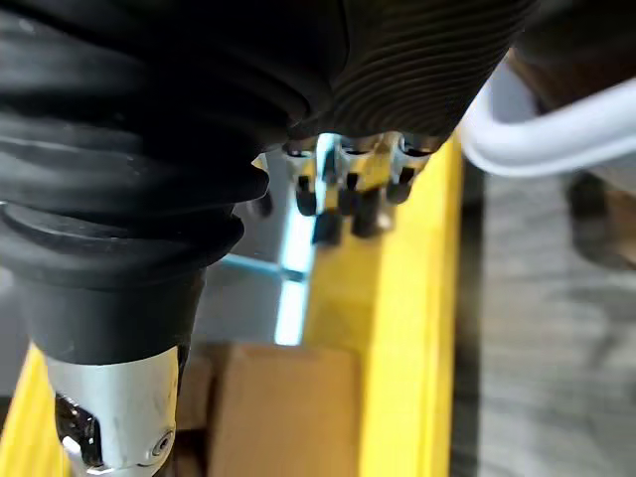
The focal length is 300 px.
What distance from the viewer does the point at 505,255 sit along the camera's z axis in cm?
62.3

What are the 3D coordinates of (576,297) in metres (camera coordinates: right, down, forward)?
(0.457, 0.080, 0.513)

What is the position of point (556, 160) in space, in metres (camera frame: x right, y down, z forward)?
(0.152, -0.056, 0.186)

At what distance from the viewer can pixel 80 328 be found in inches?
2.01

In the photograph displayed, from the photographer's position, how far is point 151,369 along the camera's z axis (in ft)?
0.202

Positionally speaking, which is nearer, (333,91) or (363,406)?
(333,91)

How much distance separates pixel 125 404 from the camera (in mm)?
60

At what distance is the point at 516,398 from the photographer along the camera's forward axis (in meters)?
0.558

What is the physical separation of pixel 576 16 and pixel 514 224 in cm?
56.3

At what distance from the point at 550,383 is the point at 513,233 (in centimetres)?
28.5

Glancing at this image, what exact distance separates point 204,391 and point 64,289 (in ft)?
1.563

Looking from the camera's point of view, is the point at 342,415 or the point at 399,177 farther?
the point at 342,415

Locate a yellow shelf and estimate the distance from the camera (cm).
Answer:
[412, 329], 54.5 cm

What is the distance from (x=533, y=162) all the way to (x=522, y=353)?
0.512 meters

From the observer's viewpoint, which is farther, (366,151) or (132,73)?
(366,151)

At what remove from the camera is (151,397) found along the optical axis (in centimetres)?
6.4

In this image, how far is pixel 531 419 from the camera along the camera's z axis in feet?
1.748

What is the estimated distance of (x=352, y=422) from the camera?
61.6cm
